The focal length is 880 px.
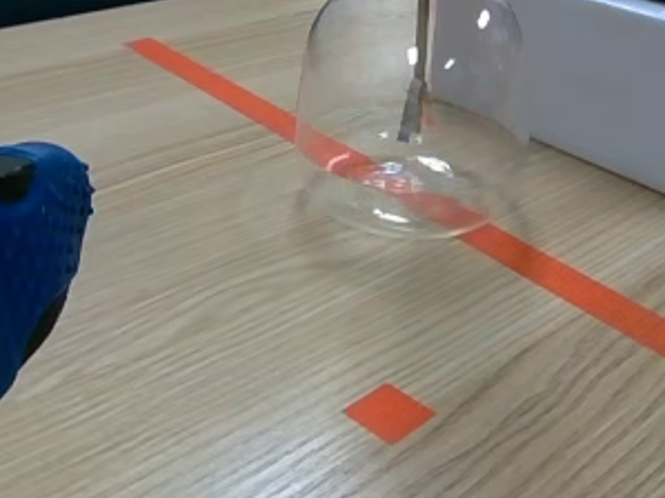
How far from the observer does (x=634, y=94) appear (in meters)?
0.377

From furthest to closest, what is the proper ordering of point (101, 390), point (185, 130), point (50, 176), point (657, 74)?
point (185, 130)
point (657, 74)
point (101, 390)
point (50, 176)

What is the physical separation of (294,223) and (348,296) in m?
0.053

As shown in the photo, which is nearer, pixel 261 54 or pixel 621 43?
pixel 621 43

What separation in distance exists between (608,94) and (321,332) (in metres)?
0.187

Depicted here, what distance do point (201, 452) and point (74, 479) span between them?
0.110ft

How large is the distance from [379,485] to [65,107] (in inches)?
10.96

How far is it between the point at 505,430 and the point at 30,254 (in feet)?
0.610

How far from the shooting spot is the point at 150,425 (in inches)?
9.94

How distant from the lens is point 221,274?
12.50 inches

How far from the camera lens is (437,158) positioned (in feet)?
1.080

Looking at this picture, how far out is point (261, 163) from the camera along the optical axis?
1.292 ft

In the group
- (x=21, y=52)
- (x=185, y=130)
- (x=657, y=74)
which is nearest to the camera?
(x=657, y=74)

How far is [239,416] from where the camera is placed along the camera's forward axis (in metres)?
0.257

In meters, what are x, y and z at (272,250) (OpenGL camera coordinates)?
(-0.023, 0.000, -0.334)

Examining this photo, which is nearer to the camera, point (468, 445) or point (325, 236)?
point (468, 445)

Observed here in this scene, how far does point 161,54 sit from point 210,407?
0.297 metres

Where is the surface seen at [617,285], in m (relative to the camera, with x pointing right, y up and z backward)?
(0.106, -0.014, -0.325)

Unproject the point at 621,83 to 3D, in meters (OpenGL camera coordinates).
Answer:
(0.128, 0.074, -0.381)

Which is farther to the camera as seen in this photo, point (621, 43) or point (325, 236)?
point (621, 43)

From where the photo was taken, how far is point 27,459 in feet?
0.784

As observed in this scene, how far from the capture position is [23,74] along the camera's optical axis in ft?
1.535

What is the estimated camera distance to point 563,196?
0.381 m
